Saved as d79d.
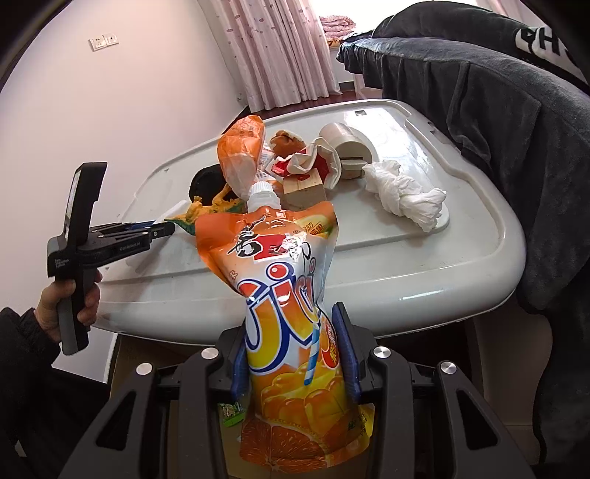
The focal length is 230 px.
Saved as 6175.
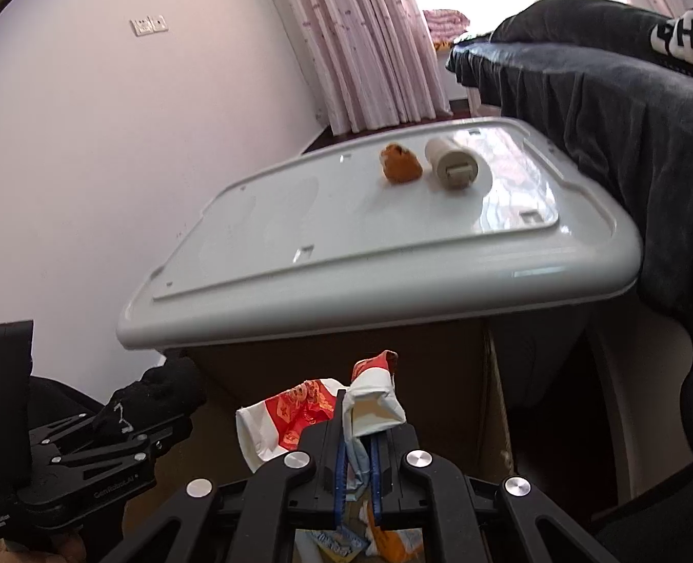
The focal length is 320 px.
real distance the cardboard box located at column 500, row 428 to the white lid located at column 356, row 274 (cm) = 16.9
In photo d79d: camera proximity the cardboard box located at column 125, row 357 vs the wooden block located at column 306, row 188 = wooden block
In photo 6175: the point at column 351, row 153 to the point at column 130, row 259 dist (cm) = 60.5
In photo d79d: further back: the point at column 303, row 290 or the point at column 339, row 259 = point at column 339, row 259
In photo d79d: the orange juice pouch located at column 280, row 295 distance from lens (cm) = 8.9
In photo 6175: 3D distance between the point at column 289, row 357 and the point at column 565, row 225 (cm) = 30.1
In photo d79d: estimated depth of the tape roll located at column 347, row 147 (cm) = 20.7
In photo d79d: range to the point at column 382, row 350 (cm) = 7.6
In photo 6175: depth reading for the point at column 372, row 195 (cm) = 38.0
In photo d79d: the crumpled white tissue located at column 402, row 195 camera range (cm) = 16.3
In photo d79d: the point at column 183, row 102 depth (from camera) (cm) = 94.5
